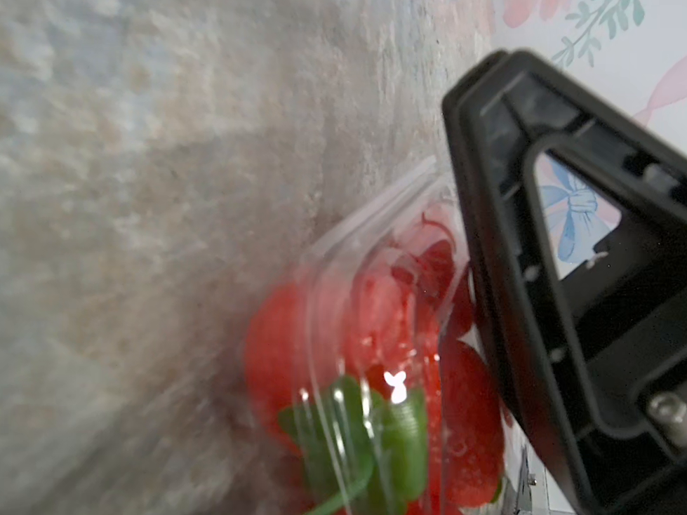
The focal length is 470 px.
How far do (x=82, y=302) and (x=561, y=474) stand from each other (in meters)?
0.093

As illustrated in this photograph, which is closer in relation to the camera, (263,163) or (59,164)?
(59,164)

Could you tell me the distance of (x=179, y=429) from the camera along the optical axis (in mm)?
80

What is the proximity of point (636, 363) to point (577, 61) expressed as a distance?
1.730ft

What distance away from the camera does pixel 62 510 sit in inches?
2.43

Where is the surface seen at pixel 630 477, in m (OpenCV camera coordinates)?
(0.056, 0.040, 0.088)

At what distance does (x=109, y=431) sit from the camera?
0.225 feet

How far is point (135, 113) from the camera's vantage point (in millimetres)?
77

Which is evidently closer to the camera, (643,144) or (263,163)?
(643,144)

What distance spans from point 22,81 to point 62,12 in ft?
0.040

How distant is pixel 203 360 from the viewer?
8.6 cm

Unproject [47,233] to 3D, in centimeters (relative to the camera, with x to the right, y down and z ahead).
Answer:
(-3.9, -0.3, 6.3)

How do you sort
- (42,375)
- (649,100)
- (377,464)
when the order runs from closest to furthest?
(42,375), (377,464), (649,100)

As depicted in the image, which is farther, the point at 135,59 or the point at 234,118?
the point at 234,118

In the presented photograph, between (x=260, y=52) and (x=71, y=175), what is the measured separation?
57 mm

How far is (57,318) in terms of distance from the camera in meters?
0.063

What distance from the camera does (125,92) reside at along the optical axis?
7.6 centimetres

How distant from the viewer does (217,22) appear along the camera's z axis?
0.097 metres

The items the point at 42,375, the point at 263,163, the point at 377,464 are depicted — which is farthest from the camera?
the point at 263,163

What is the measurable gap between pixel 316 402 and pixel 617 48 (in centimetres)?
56.9

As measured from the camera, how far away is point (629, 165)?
0.274 feet

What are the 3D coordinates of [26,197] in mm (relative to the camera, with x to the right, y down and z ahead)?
(-40, -7, 61)
